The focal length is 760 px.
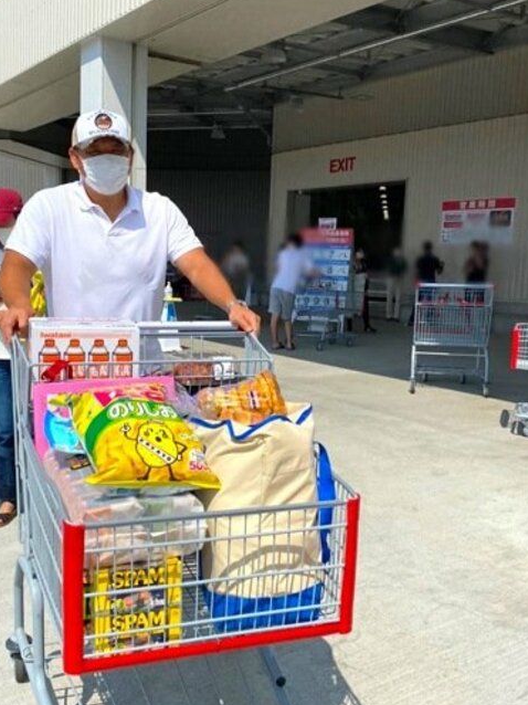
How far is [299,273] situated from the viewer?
12633 millimetres

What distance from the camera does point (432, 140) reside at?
16.0 meters

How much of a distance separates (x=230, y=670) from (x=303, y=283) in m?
10.3

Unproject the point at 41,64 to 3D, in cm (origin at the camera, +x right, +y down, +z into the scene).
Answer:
(-342, -441, 1158)

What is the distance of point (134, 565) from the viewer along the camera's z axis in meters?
1.83

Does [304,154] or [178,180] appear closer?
[304,154]

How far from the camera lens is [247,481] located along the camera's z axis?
1.94 metres

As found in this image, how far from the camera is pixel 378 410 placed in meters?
7.66

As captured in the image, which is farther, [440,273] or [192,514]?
[440,273]

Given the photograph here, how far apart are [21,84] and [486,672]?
42.6 ft

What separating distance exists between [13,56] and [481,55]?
8489mm

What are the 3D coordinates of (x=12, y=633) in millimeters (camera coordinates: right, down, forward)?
(-974, 1090, 2902)

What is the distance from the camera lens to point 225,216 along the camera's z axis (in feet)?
93.0

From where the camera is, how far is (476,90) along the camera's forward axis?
14946mm

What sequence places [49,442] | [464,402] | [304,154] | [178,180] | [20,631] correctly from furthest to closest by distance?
[178,180], [304,154], [464,402], [20,631], [49,442]

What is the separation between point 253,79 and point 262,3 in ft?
23.8

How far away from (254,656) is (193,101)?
17748 millimetres

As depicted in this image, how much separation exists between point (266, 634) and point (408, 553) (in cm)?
224

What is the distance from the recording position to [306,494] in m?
2.01

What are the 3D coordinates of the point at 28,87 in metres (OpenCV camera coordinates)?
(-4.23, -4.75, 13.53)

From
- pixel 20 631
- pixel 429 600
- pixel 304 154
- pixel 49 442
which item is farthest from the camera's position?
pixel 304 154

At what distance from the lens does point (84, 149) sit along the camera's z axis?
2.69m

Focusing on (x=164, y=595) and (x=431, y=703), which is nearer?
(x=164, y=595)
